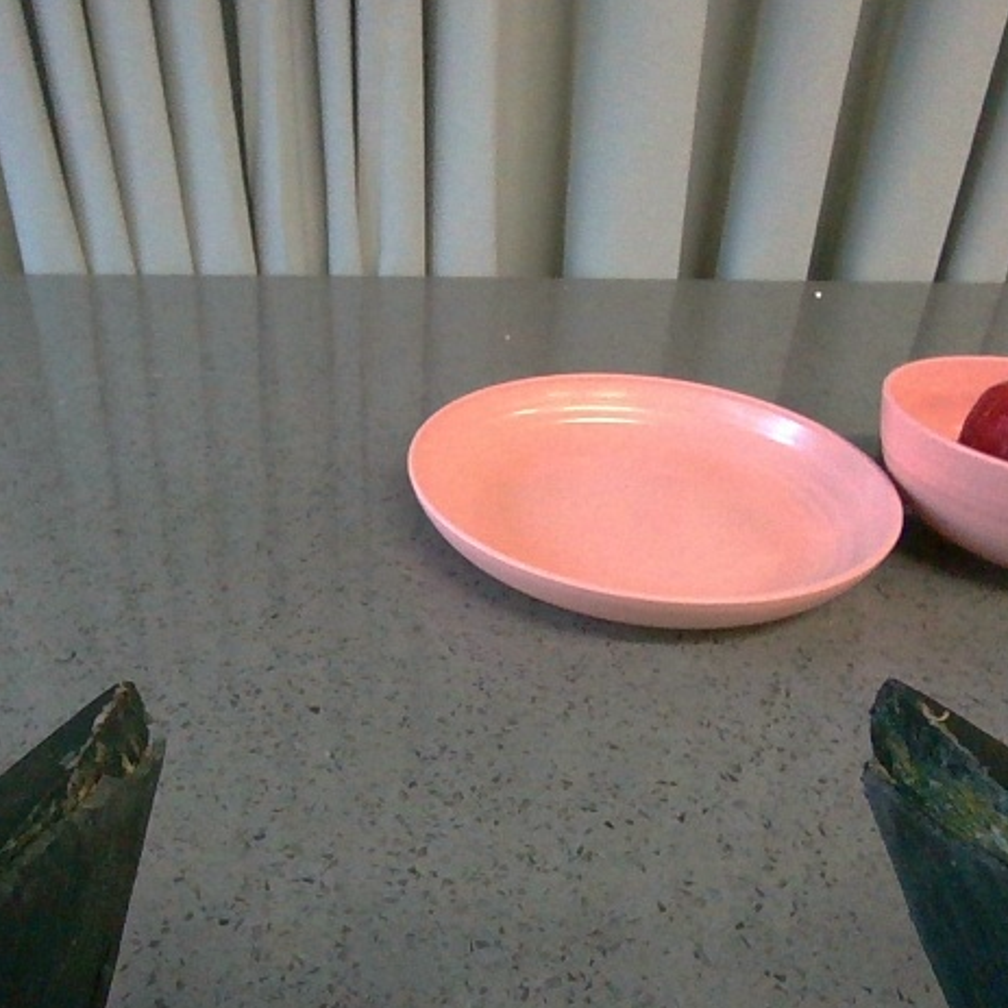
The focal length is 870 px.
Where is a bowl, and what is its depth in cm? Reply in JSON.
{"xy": [1006, 523], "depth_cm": 30.4}
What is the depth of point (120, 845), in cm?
9.1
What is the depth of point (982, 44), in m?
0.62
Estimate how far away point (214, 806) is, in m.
0.23
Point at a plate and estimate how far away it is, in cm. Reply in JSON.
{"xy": [656, 501], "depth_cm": 37.4}
